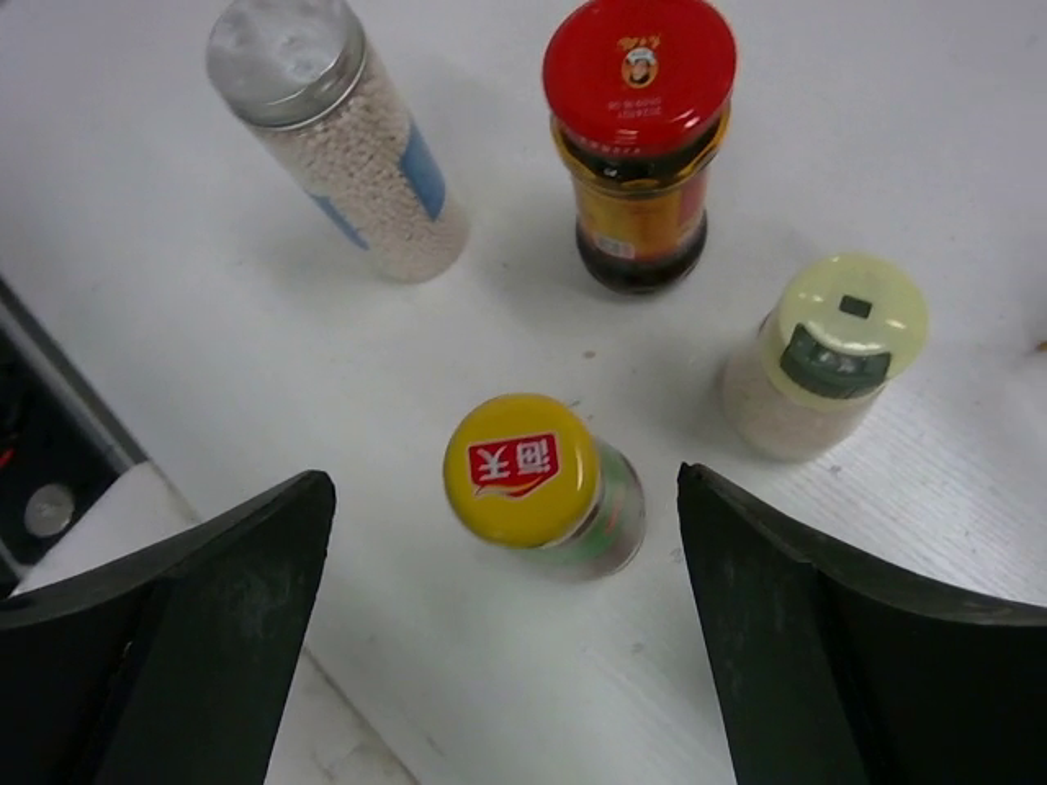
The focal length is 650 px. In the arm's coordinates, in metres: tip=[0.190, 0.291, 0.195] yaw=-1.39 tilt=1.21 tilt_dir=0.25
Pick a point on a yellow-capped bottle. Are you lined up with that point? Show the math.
Yellow-capped bottle: pixel (529, 479)
Spot straight below the gripper: (504, 480)
Gap right in the image ≈ 0.009 m
Gap up in the image ≈ -0.004 m
Image right, in the arm's axes = (cos(yaw), sin(yaw)) = (cos(-1.39), sin(-1.39)) = (0.180, -0.984)
Image up, in the arm's axes = (-sin(yaw), cos(yaw)) = (0.984, 0.180)
Move = gap right × image right + gap up × image up = 0.009 × (0.180, -0.984) + (-0.004) × (0.984, 0.180) = (-0.002, -0.010) m
Target = tip + move = (0.190, 0.291) + (-0.002, -0.010) = (0.188, 0.281) m
Length of the move = √((-0.002)² + (-0.010)²) = 0.010 m
Lined up (within 0.02 m)? 0.010 < 0.02, so yes
